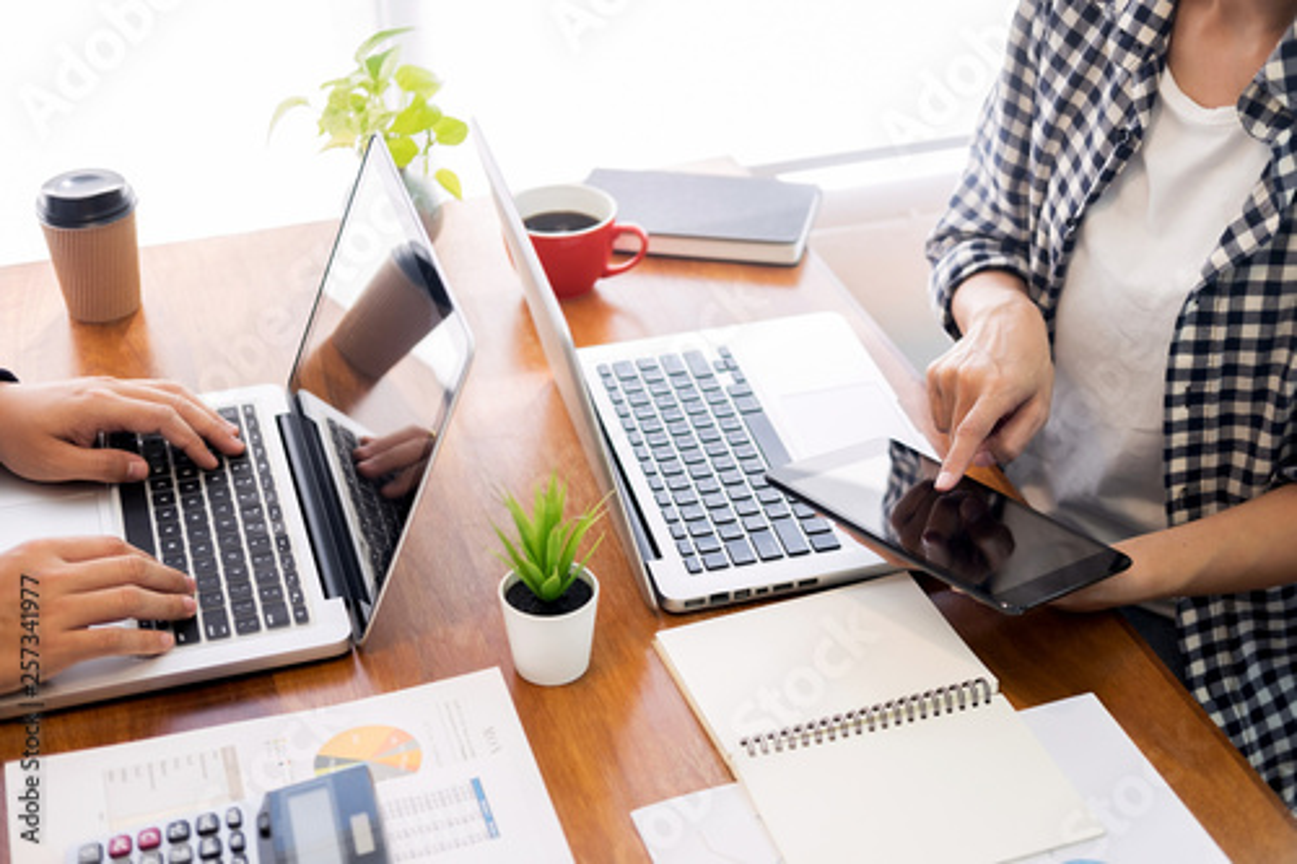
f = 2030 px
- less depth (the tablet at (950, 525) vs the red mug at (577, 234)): the tablet
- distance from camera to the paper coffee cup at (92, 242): 1.38 m
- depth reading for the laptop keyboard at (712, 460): 1.30 m
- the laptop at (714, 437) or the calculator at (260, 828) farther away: the laptop
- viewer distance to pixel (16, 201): 1.94 m
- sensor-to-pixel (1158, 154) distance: 1.32 m
